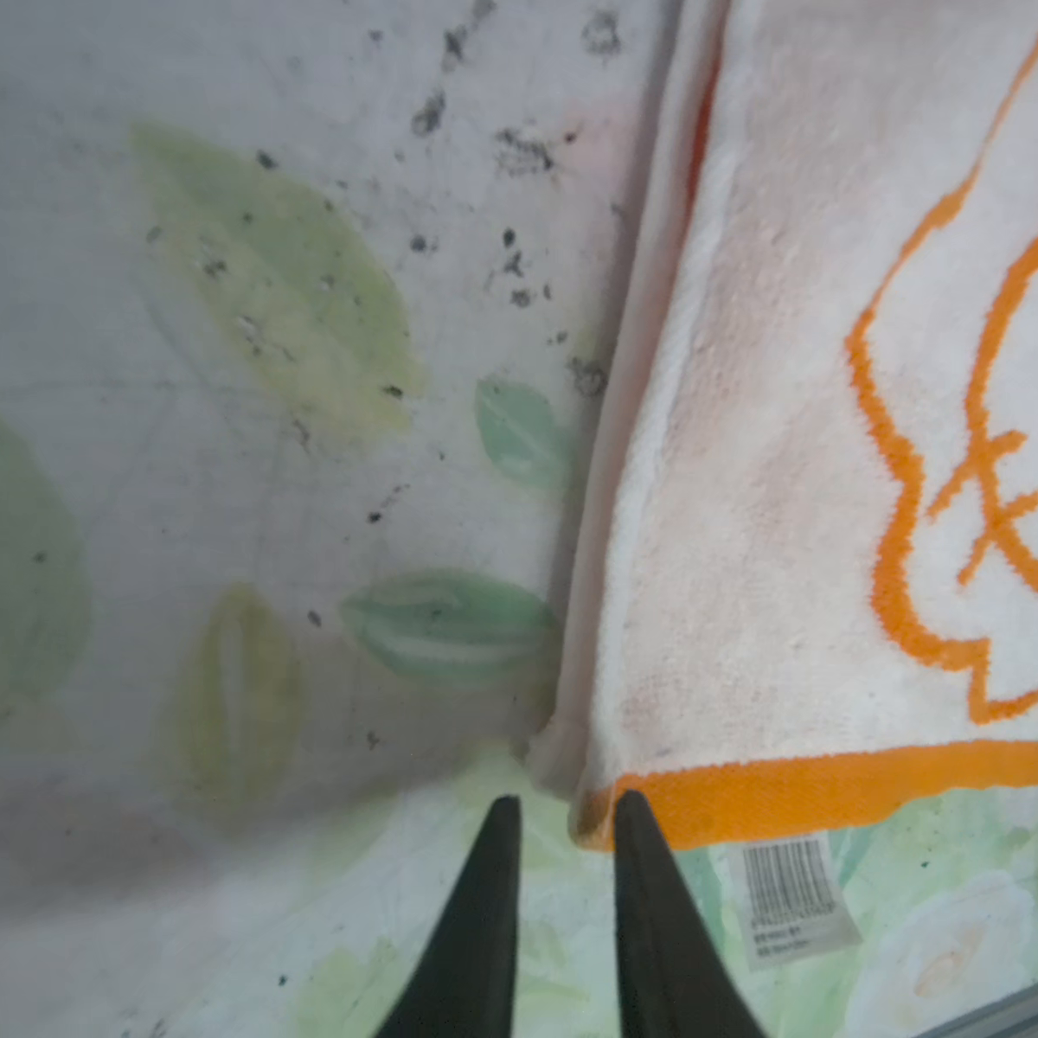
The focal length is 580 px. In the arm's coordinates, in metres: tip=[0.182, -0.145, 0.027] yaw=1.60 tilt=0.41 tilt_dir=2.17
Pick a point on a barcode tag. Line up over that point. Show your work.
Barcode tag: at (795, 917)
Where the gripper would land: (536, 772)
Gap right in the image ~ 0.073 m
Gap up in the image ~ -0.066 m
Image right, in the arm's axes = (cos(yaw), sin(yaw)) = (cos(1.60), sin(1.60)) = (-0.029, 1.000)
Image up, in the arm's axes = (-sin(yaw), cos(yaw)) = (-1.000, -0.029)
Move = gap right * image right + gap up * image up = 0.073 * (-0.029, 1.000) + (-0.066) * (-1.000, -0.029) = (0.064, 0.075) m
Target = tip + move = (0.182, -0.145) + (0.064, 0.075) = (0.246, -0.070) m
Distance to move = sqrt(0.064**2 + 0.075**2) = 0.099 m
Lined up to begin with (within 0.02 m)? 0.099 >= 0.02, so no
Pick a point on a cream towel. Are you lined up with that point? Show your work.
Cream towel: at (1002, 369)
Where the gripper would land: (536, 772)
Gap right in the image ~ 0.098 m
Gap up in the image ~ 0.067 m
Image right, in the arm's axes = (cos(yaw), sin(yaw)) = (cos(1.60), sin(1.60)) = (-0.029, 1.000)
Image up, in the arm's axes = (-sin(yaw), cos(yaw)) = (-1.000, -0.029)
Move = gap right * image right + gap up * image up = 0.098 * (-0.029, 1.000) + 0.067 * (-1.000, -0.029) = (-0.070, 0.096) m
Target = tip + move = (0.182, -0.145) + (-0.070, 0.096) = (0.112, -0.049) m
Distance to move = sqrt((-0.070)**2 + 0.096**2) = 0.119 m
Lined up (within 0.02 m)? 0.119 >= 0.02, so no
